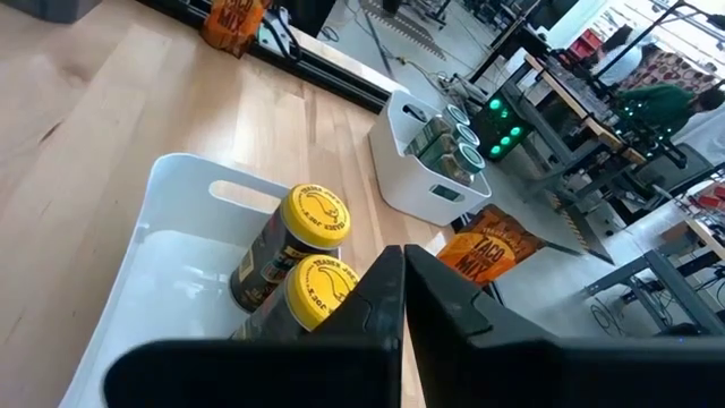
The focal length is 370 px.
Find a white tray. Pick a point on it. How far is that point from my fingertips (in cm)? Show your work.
Where the fingertips would meet: at (397, 264), depth ~ 10.9 cm
White tray: at (409, 180), depth ~ 47.2 cm
Ahead = object depth - fingertip depth = 47.2 - 10.9 = 36.3 cm
Right of the fingertips ~ 5.1 cm
Down from the fingertips ~ -4.5 cm
Straight-line distance = sqrt(ahead**2 + right**2 + down**2) = sqrt(36.3**2 + 5.1**2 + (-4.5)**2) = 36.9 cm
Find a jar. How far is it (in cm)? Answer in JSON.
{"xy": [306, 230], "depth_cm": 23.4}
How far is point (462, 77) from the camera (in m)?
4.556
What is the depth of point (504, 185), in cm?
330.4
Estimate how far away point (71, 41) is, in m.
0.377
